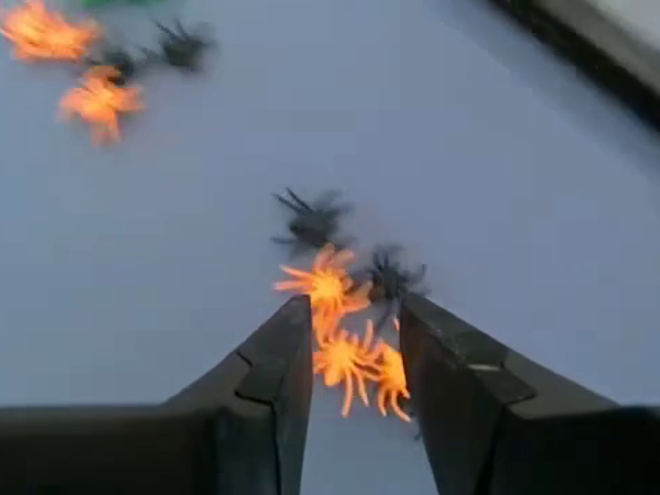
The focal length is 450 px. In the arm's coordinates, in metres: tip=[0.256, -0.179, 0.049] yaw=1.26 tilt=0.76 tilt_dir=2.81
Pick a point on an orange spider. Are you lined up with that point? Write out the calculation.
Orange spider: at (47, 39)
Where the gripper would land if it went straight down: (337, 361)
Offset right in the image: about -0.134 m
Offset up in the image: about 0.145 m
Image right, in the arm's axes = (cos(yaw), sin(yaw)) = (cos(1.26), sin(1.26)) = (0.306, 0.952)
Image up, in the arm's axes = (-sin(yaw), cos(yaw)) = (-0.952, 0.306)
Move = offset right * image right + offset up * image up = -0.134 * (0.306, 0.952) + 0.145 * (-0.952, 0.306) = (-0.179, -0.083) m
Target = tip + move = (0.256, -0.179) + (-0.179, -0.083) = (0.077, -0.262) m
Distance to move = sqrt((-0.179)^2 + (-0.083)^2) = 0.197 m
Lined up (within 0.02 m)? 0.197 >= 0.02, so no
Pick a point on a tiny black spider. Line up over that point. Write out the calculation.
Tiny black spider: at (314, 226)
Where the gripper would land if it went straight down: (337, 361)
Offset right in the image: about -0.008 m
Offset up in the image: about 0.054 m
Image right, in the arm's axes = (cos(yaw), sin(yaw)) = (cos(1.26), sin(1.26)) = (0.306, 0.952)
Image up, in the arm's axes = (-sin(yaw), cos(yaw)) = (-0.952, 0.306)
Move = offset right * image right + offset up * image up = -0.008 * (0.306, 0.952) + 0.054 * (-0.952, 0.306) = (-0.054, 0.009) m
Target = tip + move = (0.256, -0.179) + (-0.054, 0.009) = (0.202, -0.170) m
Distance to move = sqrt((-0.054)^2 + 0.009^2) = 0.055 m
Lined up to begin with (within 0.02 m)? 0.055 >= 0.02, so no
